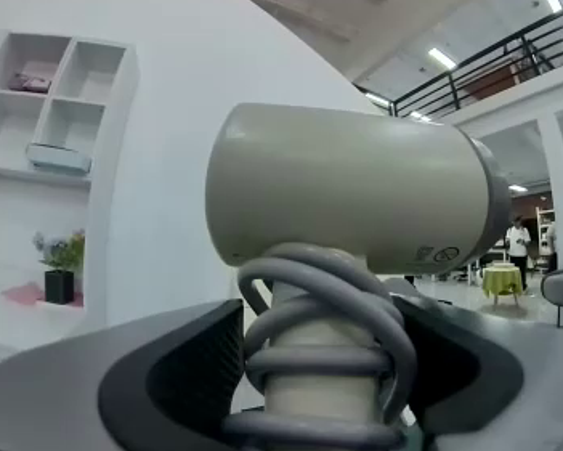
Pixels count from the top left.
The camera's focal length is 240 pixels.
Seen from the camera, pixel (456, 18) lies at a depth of 2.89 m.
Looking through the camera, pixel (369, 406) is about 0.08 m away.
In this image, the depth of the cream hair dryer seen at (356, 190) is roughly 0.09 m.
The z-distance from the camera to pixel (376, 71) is 4.48 m.
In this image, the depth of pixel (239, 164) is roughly 0.10 m.
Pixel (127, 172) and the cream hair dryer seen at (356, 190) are 1.25 m apart.
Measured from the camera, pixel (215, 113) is 1.21 m away.
